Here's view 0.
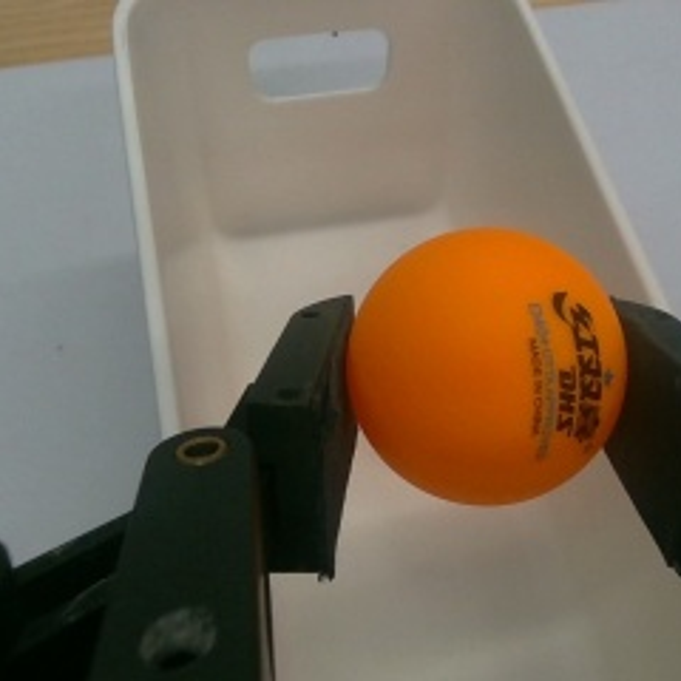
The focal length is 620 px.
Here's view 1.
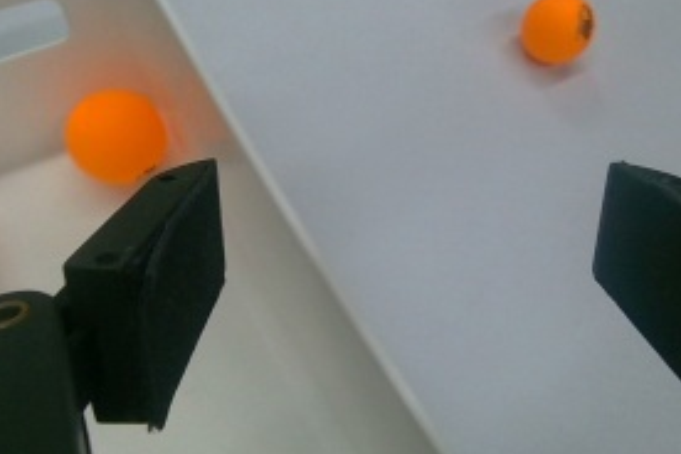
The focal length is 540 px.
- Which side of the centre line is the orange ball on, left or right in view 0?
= right
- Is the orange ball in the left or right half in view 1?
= left
